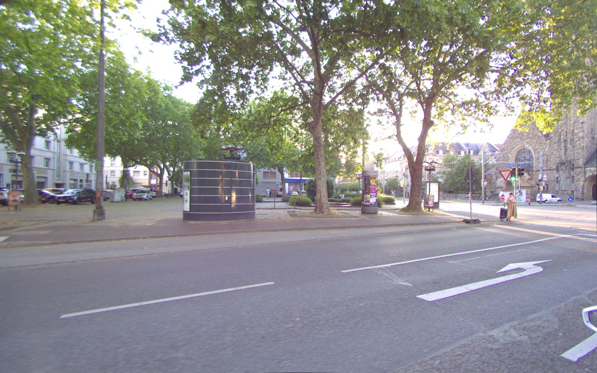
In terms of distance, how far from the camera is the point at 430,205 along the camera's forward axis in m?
24.1

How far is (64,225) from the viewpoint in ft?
38.6

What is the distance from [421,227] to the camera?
44.4 feet

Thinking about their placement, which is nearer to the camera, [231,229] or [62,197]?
[231,229]

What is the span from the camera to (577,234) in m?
10.5

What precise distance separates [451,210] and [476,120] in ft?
29.6

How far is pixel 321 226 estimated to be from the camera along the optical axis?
1376 centimetres

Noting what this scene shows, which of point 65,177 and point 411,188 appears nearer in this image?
point 411,188

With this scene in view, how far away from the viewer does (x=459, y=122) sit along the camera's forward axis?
26509mm

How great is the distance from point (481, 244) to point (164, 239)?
975 centimetres

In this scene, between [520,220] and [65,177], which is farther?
[65,177]

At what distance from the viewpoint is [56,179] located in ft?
184

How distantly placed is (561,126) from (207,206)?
77.1 meters

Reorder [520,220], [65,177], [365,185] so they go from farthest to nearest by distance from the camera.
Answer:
[65,177]
[365,185]
[520,220]

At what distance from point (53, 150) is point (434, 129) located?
6281 cm

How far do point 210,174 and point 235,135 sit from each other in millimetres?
10201

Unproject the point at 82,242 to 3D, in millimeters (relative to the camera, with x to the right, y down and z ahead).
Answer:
(-6554, 1566, 9204)

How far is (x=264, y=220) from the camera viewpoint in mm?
14277

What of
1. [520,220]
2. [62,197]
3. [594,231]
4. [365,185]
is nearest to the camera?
[594,231]

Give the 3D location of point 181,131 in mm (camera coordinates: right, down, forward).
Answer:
(-18499, -8437, 47299)

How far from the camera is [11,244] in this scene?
350 inches

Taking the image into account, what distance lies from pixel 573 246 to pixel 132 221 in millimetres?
15382

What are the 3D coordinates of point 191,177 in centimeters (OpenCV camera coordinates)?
(-484, -49, 1354)
